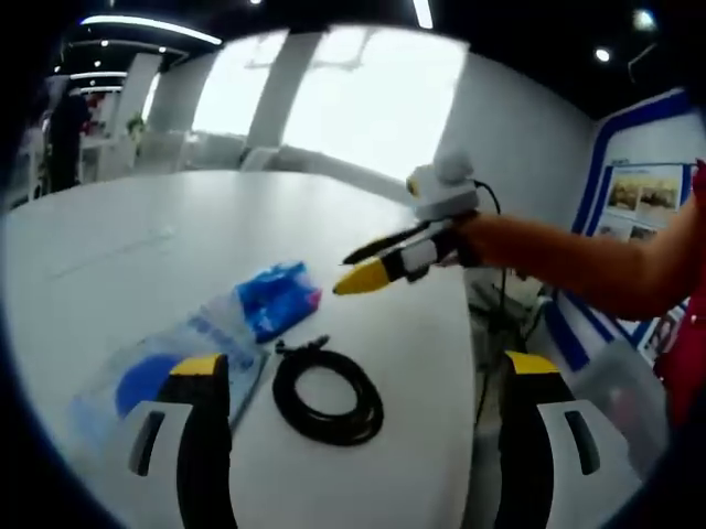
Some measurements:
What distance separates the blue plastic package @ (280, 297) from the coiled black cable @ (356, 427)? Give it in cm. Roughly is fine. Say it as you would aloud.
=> nineteen centimetres
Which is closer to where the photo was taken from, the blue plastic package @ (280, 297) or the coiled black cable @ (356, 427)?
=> the coiled black cable
